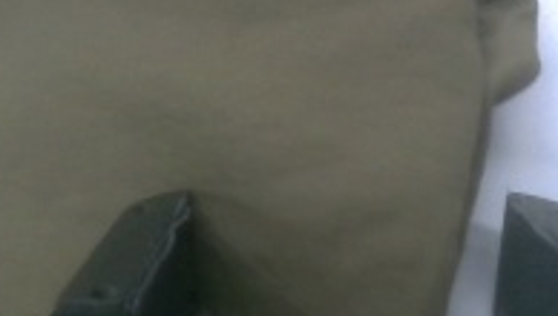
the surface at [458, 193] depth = 9.9 centimetres
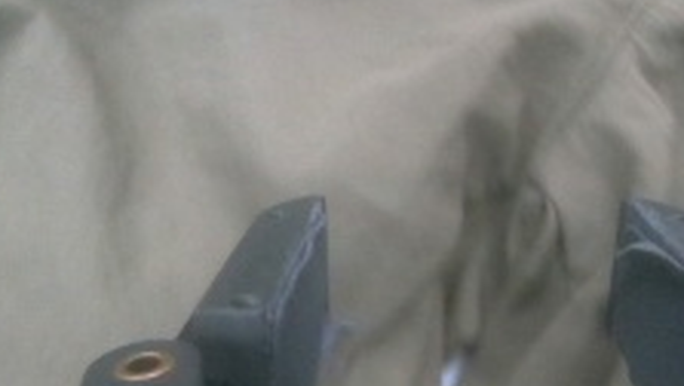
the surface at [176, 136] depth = 14.9 centimetres
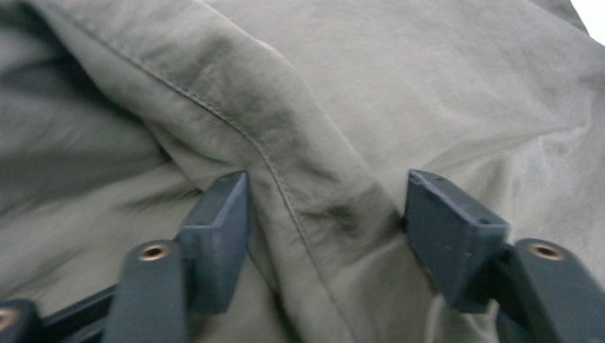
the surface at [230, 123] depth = 9.2 centimetres
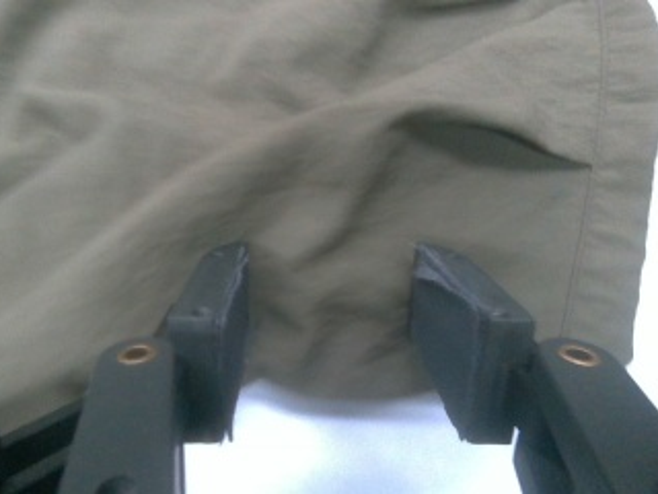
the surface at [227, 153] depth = 12.5 centimetres
